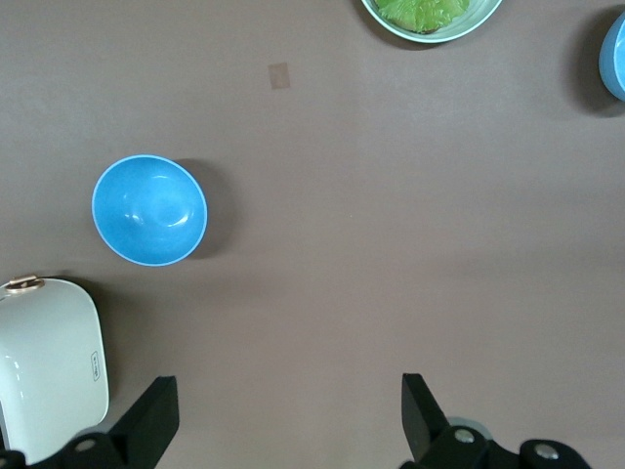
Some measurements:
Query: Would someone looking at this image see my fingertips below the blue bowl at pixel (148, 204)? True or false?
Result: True
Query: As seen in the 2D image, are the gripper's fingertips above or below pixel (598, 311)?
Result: Below
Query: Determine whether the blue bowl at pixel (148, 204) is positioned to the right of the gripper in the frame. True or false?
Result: False
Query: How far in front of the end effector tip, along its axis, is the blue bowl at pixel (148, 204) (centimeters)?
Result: Roughly 33.2 centimeters
